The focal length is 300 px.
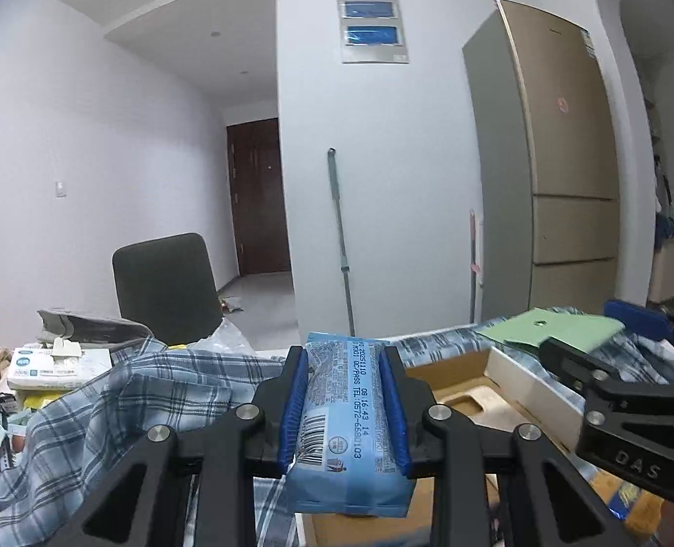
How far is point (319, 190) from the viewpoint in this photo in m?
1.351

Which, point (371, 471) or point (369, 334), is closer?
point (371, 471)

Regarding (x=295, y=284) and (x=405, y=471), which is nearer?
(x=405, y=471)

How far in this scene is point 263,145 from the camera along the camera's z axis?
12.342 ft

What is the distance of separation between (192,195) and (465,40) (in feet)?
9.184

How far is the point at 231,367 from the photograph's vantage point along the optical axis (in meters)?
0.310

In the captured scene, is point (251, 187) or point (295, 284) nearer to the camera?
point (295, 284)

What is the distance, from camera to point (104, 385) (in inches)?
7.87

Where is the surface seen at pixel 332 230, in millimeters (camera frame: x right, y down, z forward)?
(-20, -199, 1389)

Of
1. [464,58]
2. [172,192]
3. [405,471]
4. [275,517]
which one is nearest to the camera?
[405,471]

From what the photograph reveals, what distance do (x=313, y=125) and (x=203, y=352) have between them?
1246 millimetres

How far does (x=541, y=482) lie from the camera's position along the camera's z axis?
0.043 metres

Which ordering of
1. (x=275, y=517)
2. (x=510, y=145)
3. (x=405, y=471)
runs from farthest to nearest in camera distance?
(x=510, y=145) > (x=275, y=517) > (x=405, y=471)

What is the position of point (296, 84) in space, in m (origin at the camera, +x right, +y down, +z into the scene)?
(-0.200, -0.907, 1.234)

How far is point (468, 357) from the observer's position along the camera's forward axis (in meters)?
0.318

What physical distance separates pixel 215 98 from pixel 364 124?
9.846ft

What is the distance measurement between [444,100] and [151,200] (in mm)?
2230

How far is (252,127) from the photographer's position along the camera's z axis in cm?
370.5

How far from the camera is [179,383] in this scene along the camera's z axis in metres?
0.254

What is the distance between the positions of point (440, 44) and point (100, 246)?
90.17 inches

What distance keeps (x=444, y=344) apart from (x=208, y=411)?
343 mm

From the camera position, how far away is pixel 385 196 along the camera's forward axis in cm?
135.2

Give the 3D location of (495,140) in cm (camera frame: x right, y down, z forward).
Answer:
(68.1, -57.7, 108.4)
